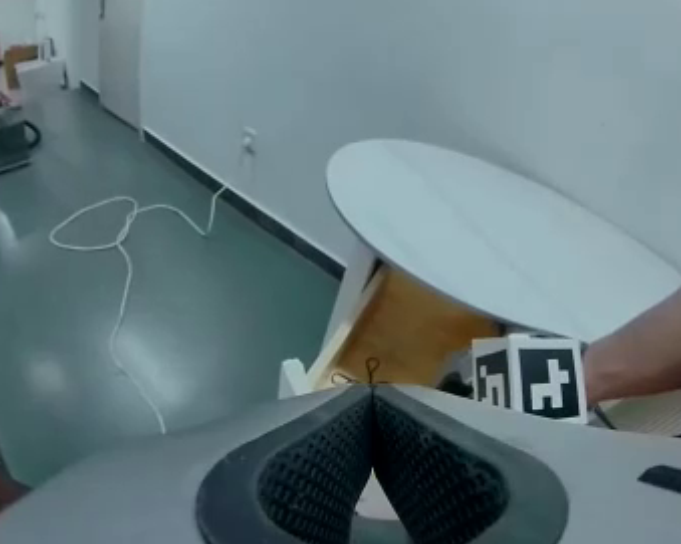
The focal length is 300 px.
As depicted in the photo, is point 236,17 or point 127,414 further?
point 236,17

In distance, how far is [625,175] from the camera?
1.877 ft

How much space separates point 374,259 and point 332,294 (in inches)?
32.01

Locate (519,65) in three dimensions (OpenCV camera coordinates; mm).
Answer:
(461, -531, 602)

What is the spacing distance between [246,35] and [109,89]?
194.5 centimetres

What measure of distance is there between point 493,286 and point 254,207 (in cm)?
135.9

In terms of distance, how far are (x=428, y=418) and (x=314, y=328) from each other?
1.105 metres

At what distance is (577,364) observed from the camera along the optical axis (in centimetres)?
18.5

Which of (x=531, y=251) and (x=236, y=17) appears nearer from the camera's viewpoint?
(x=531, y=251)

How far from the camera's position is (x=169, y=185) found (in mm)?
1604

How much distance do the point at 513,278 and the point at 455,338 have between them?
19.3 cm

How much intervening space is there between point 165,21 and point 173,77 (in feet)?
1.111

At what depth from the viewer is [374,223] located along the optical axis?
37.2 cm

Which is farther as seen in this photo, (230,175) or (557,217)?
(230,175)

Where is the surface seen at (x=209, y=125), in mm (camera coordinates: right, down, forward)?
(-696, -752, 1423)

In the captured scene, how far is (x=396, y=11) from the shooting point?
2.284 feet

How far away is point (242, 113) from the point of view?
1252 mm

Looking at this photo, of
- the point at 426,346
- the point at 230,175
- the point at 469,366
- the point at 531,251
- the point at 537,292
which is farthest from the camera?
the point at 230,175

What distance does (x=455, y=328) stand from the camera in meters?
0.505

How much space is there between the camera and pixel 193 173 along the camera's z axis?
1.698 metres

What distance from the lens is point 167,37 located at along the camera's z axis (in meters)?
1.312

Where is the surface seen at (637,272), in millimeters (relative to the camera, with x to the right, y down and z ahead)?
(623, 18, 477)

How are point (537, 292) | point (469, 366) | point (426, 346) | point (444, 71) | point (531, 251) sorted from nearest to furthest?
point (469, 366) → point (537, 292) → point (531, 251) → point (426, 346) → point (444, 71)
